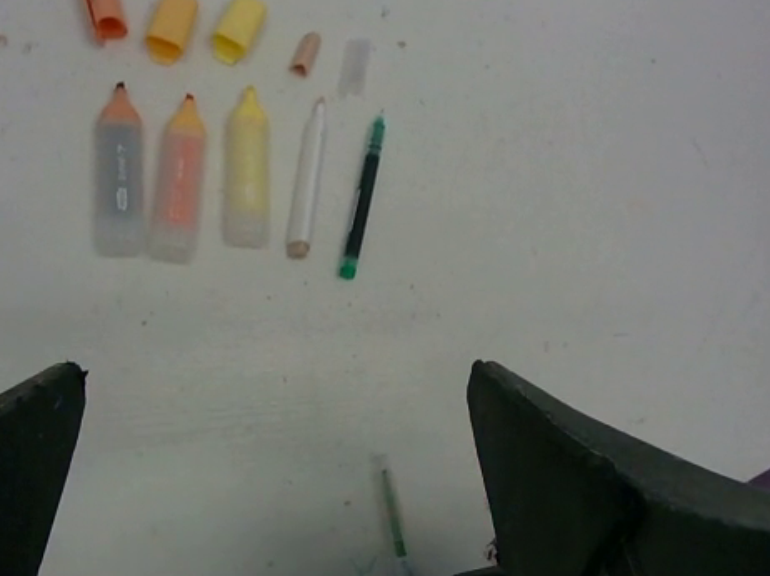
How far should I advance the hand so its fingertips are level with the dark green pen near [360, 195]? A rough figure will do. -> 22 cm.
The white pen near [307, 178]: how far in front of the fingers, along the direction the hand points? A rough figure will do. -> 23 cm.
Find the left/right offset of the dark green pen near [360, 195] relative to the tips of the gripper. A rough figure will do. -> 3 cm to the right.
